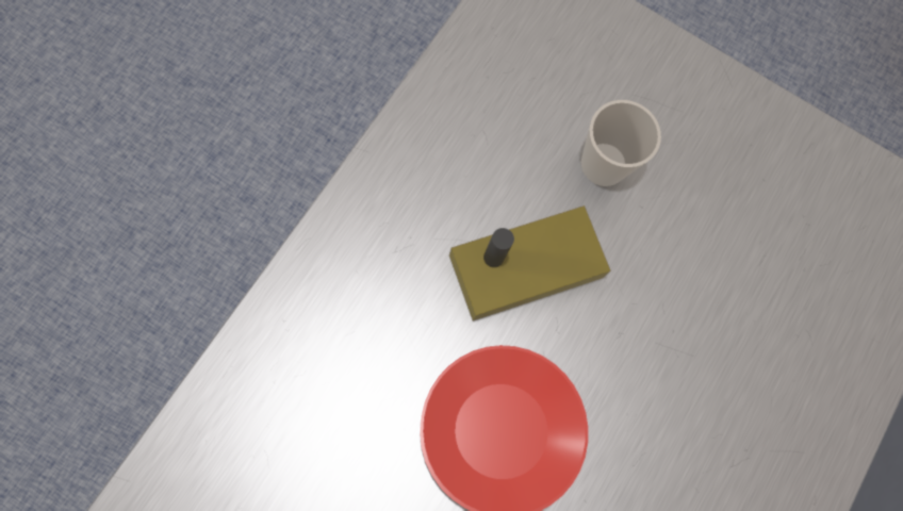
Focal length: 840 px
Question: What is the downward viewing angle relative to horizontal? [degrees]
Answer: 74

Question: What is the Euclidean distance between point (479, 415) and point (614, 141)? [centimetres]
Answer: 30.5

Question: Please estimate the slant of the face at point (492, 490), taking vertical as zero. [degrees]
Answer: 59

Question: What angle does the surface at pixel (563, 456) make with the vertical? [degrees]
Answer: 56

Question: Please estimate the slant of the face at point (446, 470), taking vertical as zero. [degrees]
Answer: 56

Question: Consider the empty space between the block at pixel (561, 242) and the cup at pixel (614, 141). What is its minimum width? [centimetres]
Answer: 3.4

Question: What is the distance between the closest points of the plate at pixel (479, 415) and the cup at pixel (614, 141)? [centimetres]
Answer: 18.3

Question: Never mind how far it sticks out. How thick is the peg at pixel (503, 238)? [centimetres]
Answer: 2.0

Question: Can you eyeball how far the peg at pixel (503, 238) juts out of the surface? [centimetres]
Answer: 6.2

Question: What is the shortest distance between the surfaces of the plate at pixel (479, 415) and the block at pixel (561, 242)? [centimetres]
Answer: 2.9

